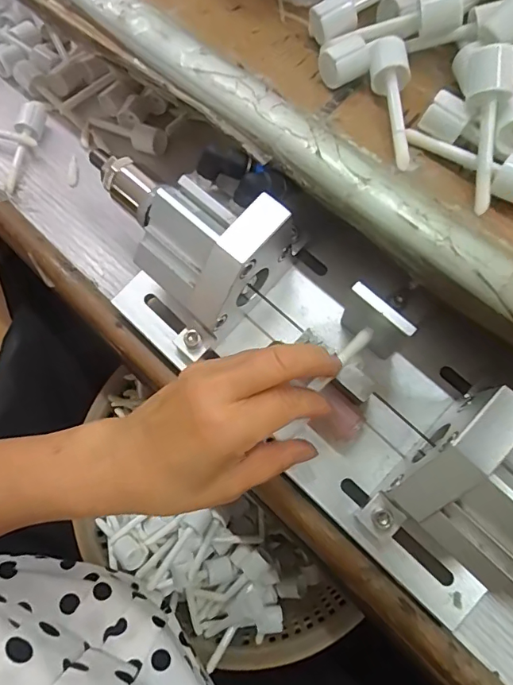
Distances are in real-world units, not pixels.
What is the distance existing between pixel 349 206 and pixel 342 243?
0.218 ft

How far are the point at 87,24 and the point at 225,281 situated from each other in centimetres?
19.8

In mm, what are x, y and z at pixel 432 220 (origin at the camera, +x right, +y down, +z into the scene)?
(83, -58, 219)

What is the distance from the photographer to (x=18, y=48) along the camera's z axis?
40.2cm

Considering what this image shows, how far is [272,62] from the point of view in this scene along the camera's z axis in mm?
277

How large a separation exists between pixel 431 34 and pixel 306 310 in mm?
170

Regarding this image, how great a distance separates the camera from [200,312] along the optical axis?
0.260m

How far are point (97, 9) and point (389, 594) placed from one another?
38.5 cm

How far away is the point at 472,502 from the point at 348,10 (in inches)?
10.71

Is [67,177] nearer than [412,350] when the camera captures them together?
No

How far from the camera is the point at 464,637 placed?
267mm

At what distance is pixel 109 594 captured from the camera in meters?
0.280

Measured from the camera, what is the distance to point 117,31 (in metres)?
0.279

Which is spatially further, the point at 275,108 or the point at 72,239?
the point at 72,239

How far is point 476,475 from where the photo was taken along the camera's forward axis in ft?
0.679

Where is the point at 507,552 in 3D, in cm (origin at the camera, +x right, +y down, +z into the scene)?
(11.7, 9.8, 21.6)

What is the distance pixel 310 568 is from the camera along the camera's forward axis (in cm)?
47.5

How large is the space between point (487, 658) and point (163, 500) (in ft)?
0.672

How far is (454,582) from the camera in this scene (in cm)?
25.2

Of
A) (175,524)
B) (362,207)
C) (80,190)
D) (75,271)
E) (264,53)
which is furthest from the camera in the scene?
(175,524)

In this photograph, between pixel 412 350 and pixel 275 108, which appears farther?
pixel 412 350

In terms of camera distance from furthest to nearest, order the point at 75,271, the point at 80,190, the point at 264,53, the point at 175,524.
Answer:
the point at 175,524 → the point at 80,190 → the point at 75,271 → the point at 264,53

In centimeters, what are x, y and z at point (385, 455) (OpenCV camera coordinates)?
(7.6, 6.6, 27.2)
